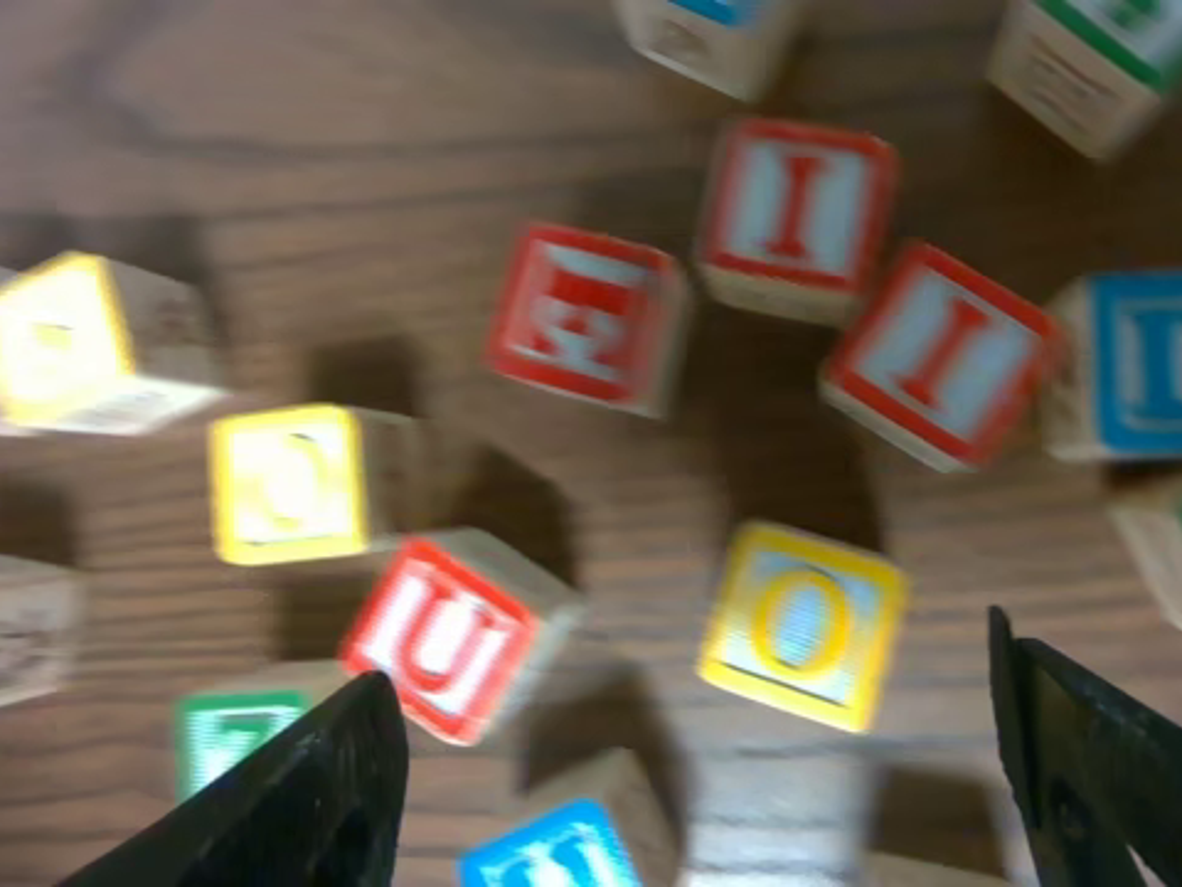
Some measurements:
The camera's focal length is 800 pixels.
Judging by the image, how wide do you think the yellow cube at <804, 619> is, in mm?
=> Roughly 31 mm.
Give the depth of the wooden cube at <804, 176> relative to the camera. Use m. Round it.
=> Close to 0.15 m.
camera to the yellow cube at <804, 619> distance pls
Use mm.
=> Its depth is about 141 mm.
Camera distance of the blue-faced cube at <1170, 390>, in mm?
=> Close to 133 mm.
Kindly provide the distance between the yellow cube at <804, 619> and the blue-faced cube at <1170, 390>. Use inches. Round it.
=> That's roughly 3 in.
